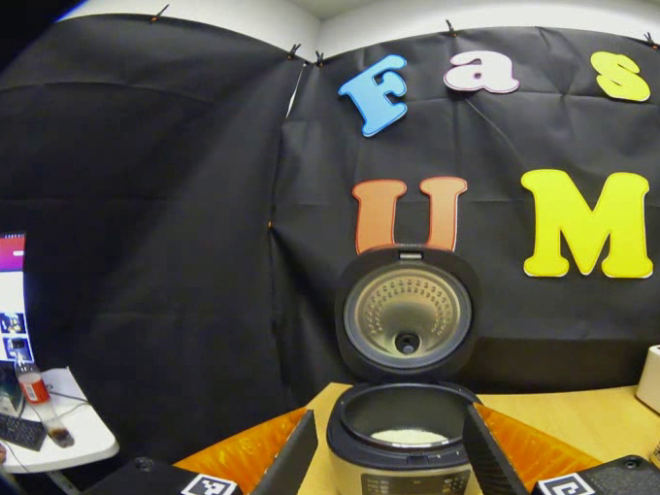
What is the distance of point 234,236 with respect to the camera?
87.9 cm

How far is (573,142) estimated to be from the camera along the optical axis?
0.54m

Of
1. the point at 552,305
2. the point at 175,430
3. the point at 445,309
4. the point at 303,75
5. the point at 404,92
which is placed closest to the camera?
the point at 445,309

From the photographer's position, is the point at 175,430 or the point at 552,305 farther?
the point at 175,430

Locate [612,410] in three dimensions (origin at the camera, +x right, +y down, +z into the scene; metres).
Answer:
(0.597, 0.394, 0.361)

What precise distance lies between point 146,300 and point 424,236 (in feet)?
2.48

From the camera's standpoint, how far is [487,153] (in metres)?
0.67

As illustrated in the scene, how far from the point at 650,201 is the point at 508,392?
663mm

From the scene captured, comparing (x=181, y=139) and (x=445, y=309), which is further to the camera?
(x=181, y=139)

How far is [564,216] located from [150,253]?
3.383ft

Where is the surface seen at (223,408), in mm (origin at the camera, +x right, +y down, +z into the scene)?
(-346, 516, 767)

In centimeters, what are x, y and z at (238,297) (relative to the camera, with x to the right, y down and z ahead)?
(-27.0, 15.5, 85.8)

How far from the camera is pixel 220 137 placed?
2.849ft

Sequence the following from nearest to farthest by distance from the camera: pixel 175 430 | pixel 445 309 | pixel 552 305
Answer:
pixel 445 309
pixel 552 305
pixel 175 430

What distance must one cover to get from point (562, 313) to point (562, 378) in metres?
0.20

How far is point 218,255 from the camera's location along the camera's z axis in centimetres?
84.5

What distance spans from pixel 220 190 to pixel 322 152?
1.097ft

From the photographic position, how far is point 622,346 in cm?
43.8

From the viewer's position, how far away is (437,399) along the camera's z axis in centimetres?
37.4

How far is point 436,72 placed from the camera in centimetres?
77.6

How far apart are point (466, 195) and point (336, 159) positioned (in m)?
0.41

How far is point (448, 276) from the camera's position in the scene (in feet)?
1.28
